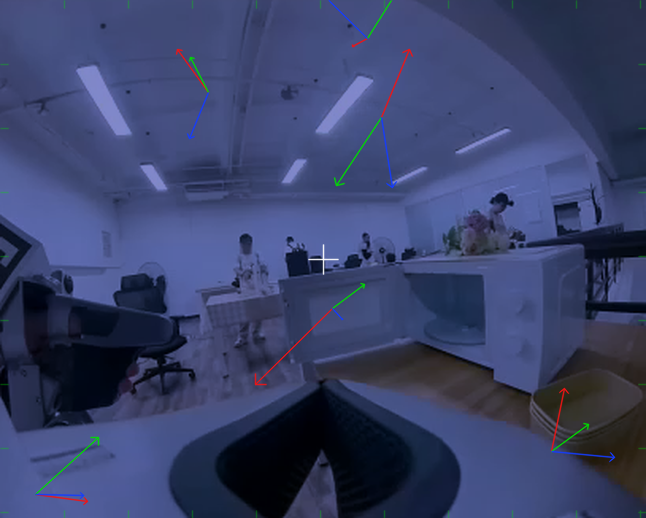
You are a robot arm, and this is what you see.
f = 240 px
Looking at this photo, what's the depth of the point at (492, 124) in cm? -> Looking through the camera, the point at (492, 124) is about 367 cm away.
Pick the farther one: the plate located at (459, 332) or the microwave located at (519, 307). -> Looking at the plate located at (459, 332) and the microwave located at (519, 307), the one further back is the plate.
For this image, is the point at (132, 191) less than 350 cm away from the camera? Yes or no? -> No.
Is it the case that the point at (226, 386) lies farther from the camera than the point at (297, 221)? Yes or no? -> No.
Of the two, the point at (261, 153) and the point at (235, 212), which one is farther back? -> Comparing how far the point at (261, 153) and the point at (235, 212) are from the camera, the farther is the point at (235, 212).
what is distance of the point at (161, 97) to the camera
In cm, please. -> From the lens, the point at (161, 97) is about 247 cm away.
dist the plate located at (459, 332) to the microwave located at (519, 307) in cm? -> The distance from the plate located at (459, 332) to the microwave located at (519, 307) is 30 cm.
